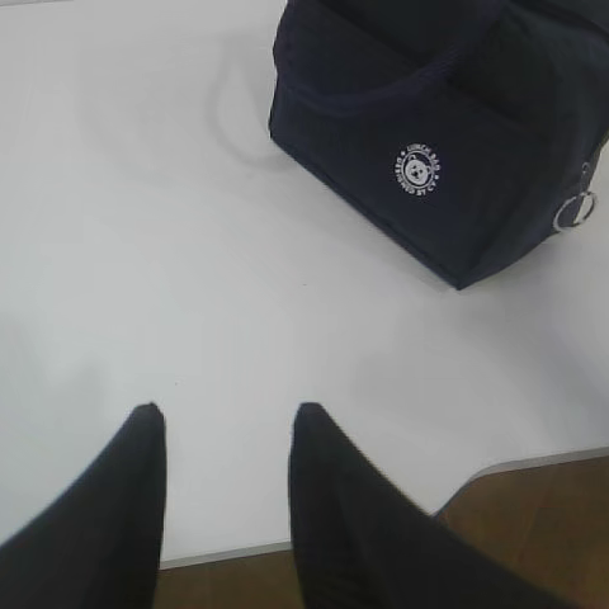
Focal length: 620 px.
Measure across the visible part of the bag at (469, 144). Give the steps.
True span ≈ 23.3 cm
Endpoints: (279, 144), (603, 144)
Span in pixels = 603 - 279 = 324 px
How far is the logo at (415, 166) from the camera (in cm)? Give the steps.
True span ≈ 3.2 cm
Endpoints: (401, 152), (435, 186)
Span in pixels = √((435 - 401)² + (186 - 152)²) = 48 px
Depth = focal length · true span / span in pixels = 620 · 3.2 / 48 = 41.3 cm
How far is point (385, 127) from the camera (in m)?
0.420
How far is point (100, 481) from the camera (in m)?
0.088
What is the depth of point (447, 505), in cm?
34.6
